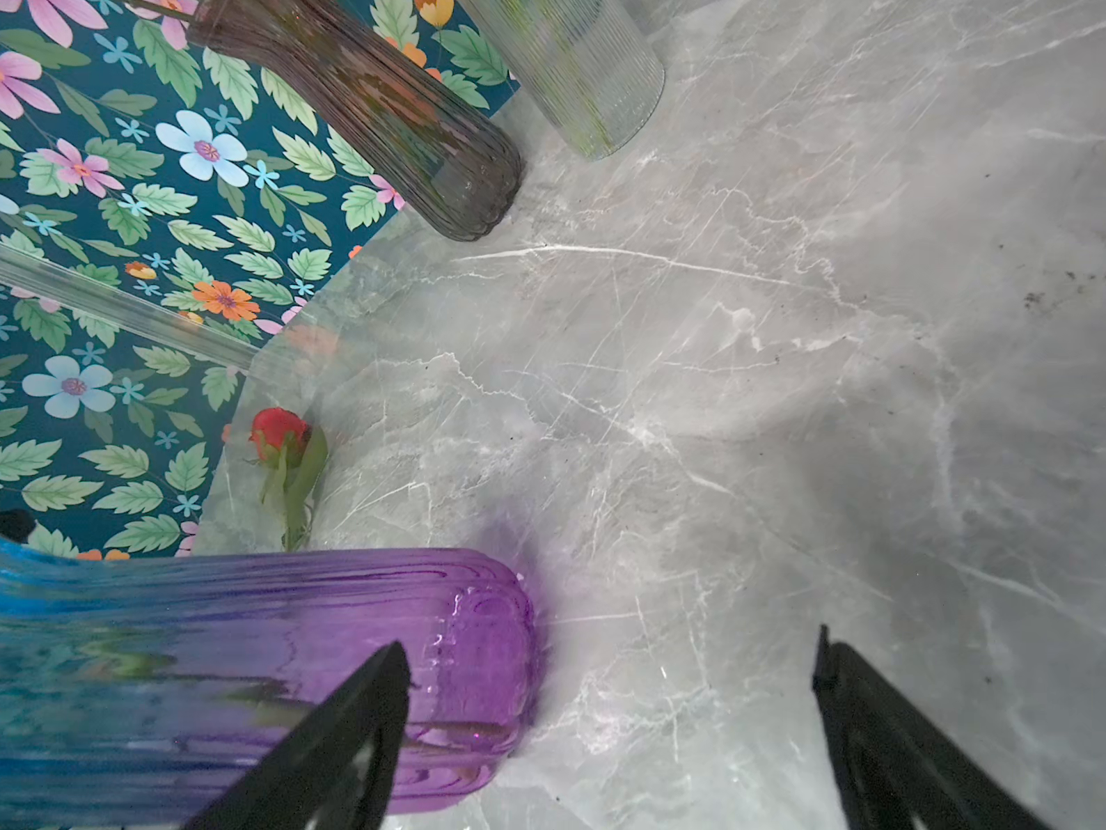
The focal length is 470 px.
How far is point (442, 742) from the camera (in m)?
0.188
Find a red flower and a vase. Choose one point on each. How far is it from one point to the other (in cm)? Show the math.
Red flower: pixel (275, 424), depth ≈ 49.6 cm
Vase: pixel (428, 143), depth ≈ 36.3 cm
Offset across the image ≈ 30.2 cm
Depth offset = 49.6 − 36.3 = 13.3 cm
Distance = √(offset across the image² + depth offset²) = √(30.2² + 13.3²) = 33.0 cm
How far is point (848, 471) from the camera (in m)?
0.178
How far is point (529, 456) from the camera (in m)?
0.290
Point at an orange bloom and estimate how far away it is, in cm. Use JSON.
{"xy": [224, 299], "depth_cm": 74.9}
